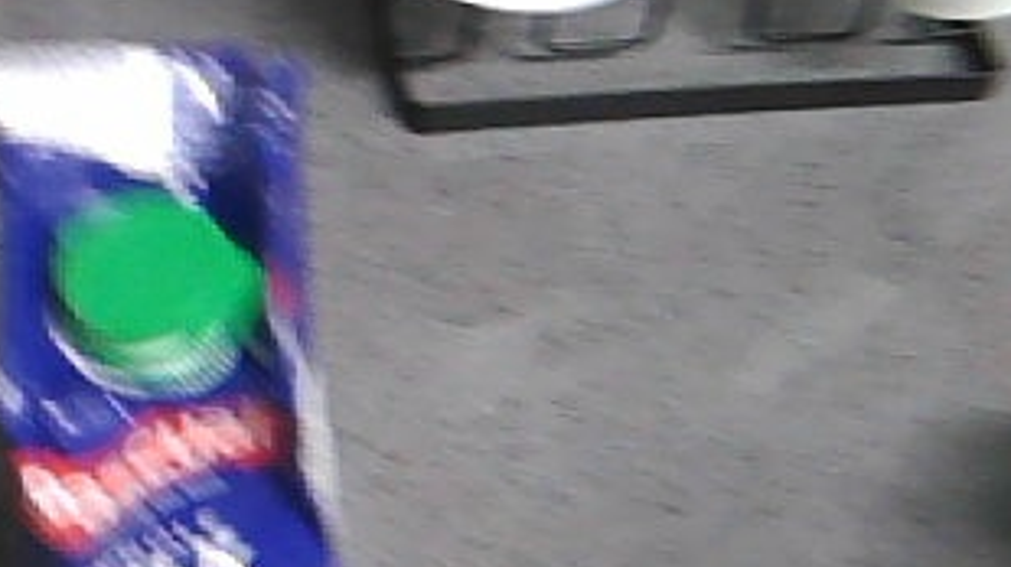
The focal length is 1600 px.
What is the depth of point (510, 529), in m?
0.483
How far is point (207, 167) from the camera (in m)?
0.302
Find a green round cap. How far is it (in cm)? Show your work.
Location: (158, 294)
Edges: (60, 242), (247, 335)
Span in the image = √((247 - 60)² + (335 - 242)²) = 209 px
Real span ≈ 3.8 cm
Distance = focal length × real span / span in the image = 1600 × 3.8 / 209 = 29.1 cm
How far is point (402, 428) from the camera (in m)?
0.502
